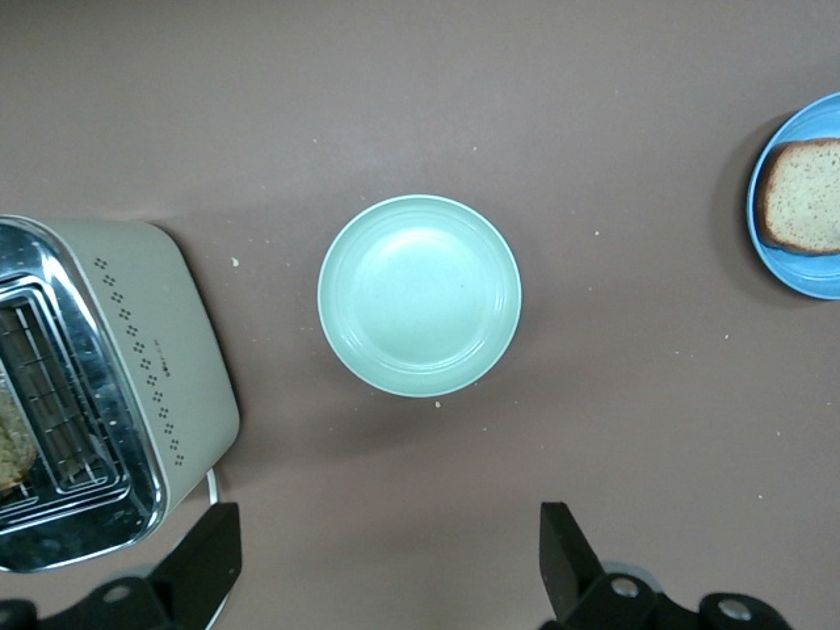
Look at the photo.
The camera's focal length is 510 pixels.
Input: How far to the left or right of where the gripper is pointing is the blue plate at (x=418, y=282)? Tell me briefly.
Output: Should be 0.3 centimetres to the right.
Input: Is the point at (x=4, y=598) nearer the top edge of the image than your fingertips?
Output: No.
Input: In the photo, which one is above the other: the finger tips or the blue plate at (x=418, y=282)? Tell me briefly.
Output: In the photo, the blue plate at (x=418, y=282) is above the finger tips.
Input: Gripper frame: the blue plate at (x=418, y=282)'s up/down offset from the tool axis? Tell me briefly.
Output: Nudge it 6.9 centimetres up.
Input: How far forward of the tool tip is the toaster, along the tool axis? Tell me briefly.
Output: About 18.4 centimetres along the axis.
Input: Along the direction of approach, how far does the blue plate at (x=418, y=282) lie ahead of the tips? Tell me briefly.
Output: 35.3 centimetres along the approach axis.
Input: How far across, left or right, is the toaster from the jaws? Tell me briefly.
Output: From here, 20.1 centimetres to the left.
